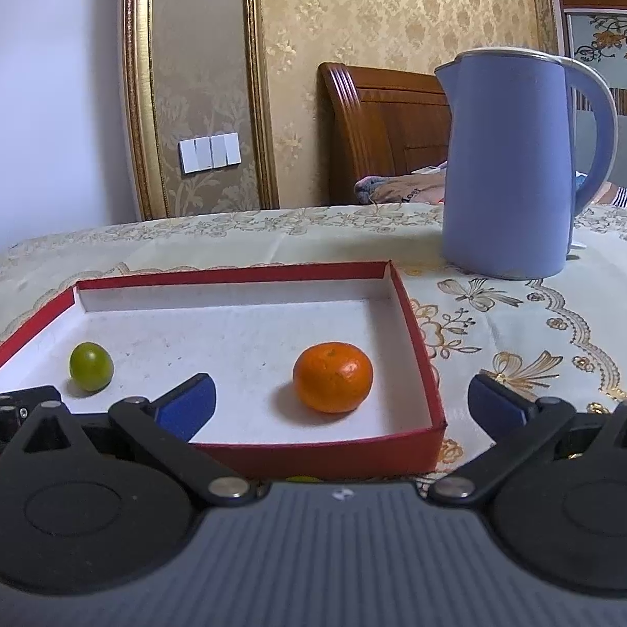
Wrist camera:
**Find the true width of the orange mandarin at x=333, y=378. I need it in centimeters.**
Best guess: 4.4 cm.

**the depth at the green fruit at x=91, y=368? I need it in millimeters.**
About 217 mm from the camera.

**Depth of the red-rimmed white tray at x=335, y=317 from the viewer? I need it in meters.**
Around 0.307 m.

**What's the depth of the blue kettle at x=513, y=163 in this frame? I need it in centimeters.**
About 32.9 cm.

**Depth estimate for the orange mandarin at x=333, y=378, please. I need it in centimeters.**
Depth: 19.7 cm.

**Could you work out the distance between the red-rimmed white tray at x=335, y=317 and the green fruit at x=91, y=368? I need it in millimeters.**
Roughly 191 mm.

